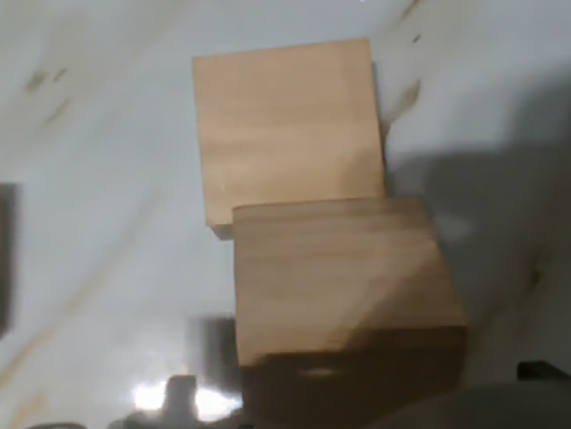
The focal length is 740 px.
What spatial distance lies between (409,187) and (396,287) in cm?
10.2

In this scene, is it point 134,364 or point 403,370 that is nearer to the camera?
point 403,370

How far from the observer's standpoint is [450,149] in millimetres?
304

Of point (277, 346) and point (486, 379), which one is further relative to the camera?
point (486, 379)

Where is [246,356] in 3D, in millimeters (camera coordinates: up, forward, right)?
(-38, 197, -10)

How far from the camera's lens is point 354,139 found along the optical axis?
0.246 m

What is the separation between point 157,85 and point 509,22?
146mm

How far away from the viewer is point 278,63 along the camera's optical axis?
9.77 inches

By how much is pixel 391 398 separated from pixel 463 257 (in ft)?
0.347

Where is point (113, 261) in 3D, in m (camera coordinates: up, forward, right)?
(-0.019, 0.298, -0.070)

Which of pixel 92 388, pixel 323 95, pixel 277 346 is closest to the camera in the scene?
pixel 277 346

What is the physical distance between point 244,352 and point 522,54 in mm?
185

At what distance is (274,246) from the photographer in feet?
0.728

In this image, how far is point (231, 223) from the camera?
0.799 ft

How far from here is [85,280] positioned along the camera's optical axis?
298 mm

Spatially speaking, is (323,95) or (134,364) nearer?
(323,95)

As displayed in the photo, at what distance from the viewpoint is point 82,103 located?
0.305m

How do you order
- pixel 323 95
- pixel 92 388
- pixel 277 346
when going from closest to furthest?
pixel 277 346, pixel 323 95, pixel 92 388

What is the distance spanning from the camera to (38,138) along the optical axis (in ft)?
0.996

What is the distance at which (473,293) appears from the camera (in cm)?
29.8

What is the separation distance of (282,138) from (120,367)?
0.119m

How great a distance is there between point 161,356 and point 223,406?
0.104 feet

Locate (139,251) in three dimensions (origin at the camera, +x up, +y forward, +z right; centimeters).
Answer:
(-1.5, 29.9, -6.0)
